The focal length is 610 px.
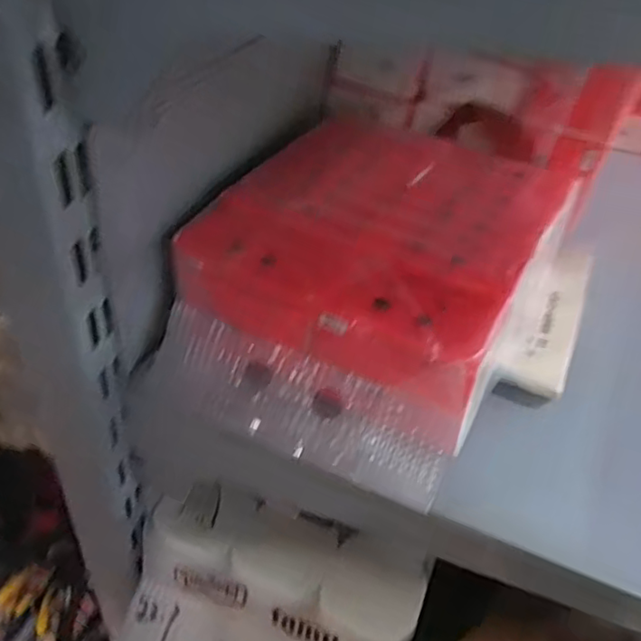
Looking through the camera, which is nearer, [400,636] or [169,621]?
[400,636]

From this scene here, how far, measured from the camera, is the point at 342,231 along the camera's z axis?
1.298 ft

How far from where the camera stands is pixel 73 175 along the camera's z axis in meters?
0.302

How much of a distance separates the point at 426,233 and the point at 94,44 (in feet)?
0.730

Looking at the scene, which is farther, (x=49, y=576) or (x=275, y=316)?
(x=49, y=576)

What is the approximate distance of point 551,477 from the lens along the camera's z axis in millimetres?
366

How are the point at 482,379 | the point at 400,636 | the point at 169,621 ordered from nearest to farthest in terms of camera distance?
the point at 482,379 → the point at 400,636 → the point at 169,621

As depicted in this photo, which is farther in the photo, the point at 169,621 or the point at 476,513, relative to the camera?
the point at 169,621

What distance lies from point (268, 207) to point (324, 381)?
12.7cm

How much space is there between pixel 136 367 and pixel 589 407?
0.307m

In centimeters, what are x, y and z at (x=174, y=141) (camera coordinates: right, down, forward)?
(-8.6, -10.4, 35.6)

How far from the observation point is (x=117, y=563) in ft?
1.974

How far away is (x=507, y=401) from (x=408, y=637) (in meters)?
0.213

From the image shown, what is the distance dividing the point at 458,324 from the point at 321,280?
0.283 ft

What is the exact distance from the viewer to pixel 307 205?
16.45 inches

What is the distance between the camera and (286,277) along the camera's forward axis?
37.5 centimetres

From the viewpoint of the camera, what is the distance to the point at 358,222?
0.404m

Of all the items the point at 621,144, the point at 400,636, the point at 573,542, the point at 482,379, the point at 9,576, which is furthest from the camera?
the point at 9,576

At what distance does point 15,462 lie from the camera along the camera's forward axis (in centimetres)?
92.0

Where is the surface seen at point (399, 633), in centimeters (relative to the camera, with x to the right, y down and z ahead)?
(6.1, 24.4, 47.6)

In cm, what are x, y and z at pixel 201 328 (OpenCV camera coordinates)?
(-7.8, 0.5, 39.7)

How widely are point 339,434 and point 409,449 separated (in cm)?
4.3

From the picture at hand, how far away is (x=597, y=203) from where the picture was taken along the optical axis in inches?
25.65
